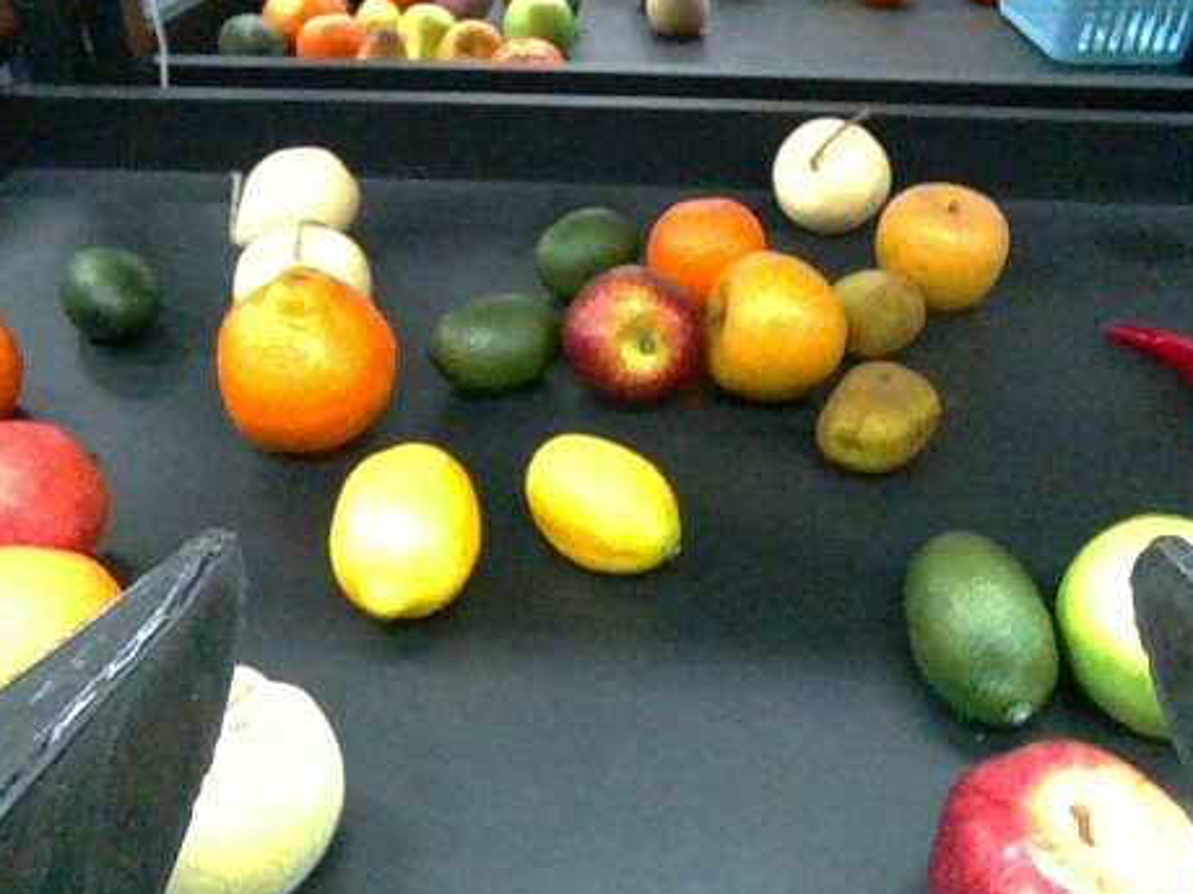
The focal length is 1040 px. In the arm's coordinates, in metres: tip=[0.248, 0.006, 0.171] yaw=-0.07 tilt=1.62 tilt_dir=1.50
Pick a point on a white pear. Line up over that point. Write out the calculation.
White pear: at (256, 799)
Spot straight below the gripper: below the image
Gap right in the image ≈ -0.127 m
Gap up in the image ≈ 0.150 m
Image right, in the arm's axes = (cos(yaw), sin(yaw)) = (cos(-0.07), sin(-0.07)) = (0.998, -0.070)
Image up, in the arm's axes = (-sin(yaw), cos(yaw)) = (0.070, 0.998)
Move = gap right × image right + gap up × image up = -0.127 × (0.998, -0.070) + 0.150 × (0.070, 0.998) = (-0.116, 0.159) m
Goal = tip + move = (0.248, 0.006) + (-0.116, 0.159) = (0.132, 0.165) m
Length of the move = √((-0.116)² + 0.159²) = 0.197 m
Lined up to begin with (within 0.02 m)? 0.197 ≥ 0.02, so no
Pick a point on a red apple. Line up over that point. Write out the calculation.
Red apple: at (1079, 861)
Spot straight below the gripper: below the image
Gap right in the image ≈ 0.125 m
Gap up in the image ≈ 0.116 m
Image right, in the arm's axes = (cos(yaw), sin(yaw)) = (cos(-0.07), sin(-0.07)) = (0.998, -0.070)
Image up, in the arm's axes = (-sin(yaw), cos(yaw)) = (0.070, 0.998)
Move = gap right × image right + gap up × image up = 0.125 × (0.998, -0.070) + 0.116 × (0.070, 0.998) = (0.133, 0.107) m
Goal = tip + move = (0.248, 0.006) + (0.133, 0.107) = (0.381, 0.113) m
Length of the move = √(0.133² + 0.107²) = 0.171 m
Lined up to begin with (within 0.02 m)? 0.171 ≥ 0.02, so no
